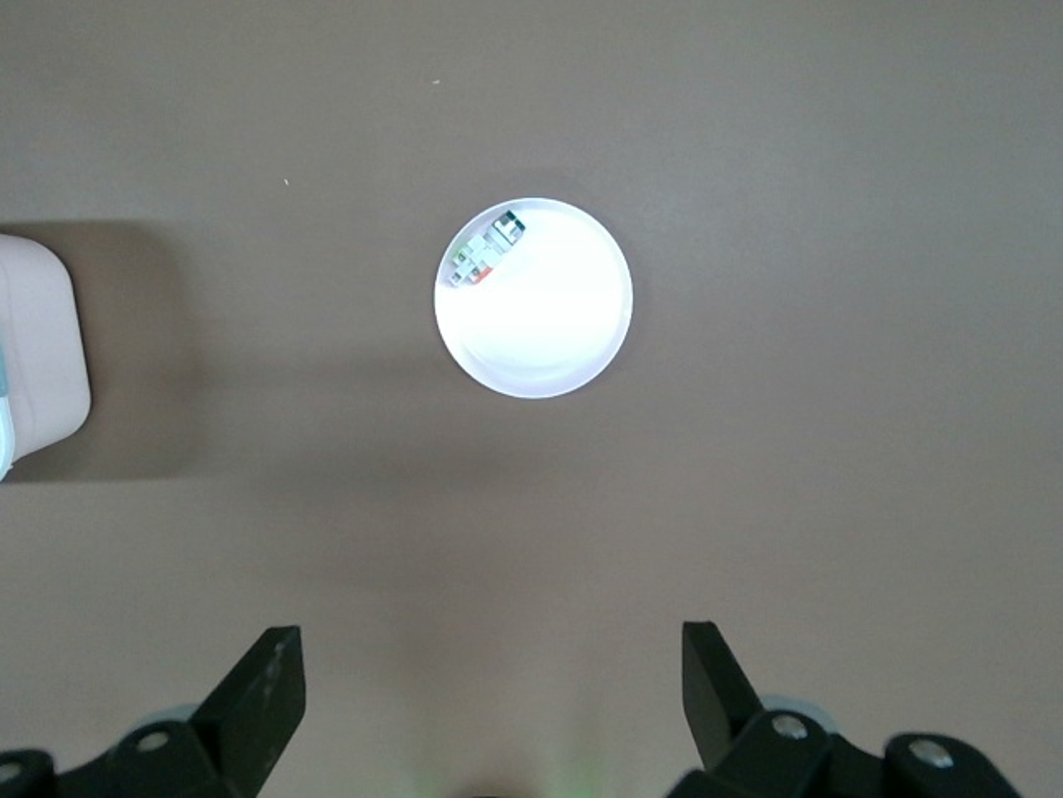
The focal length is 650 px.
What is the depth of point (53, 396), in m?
0.58
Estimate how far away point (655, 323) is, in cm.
61.6
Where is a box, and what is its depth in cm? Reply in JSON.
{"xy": [39, 358], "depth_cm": 55.6}
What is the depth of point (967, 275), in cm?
59.9
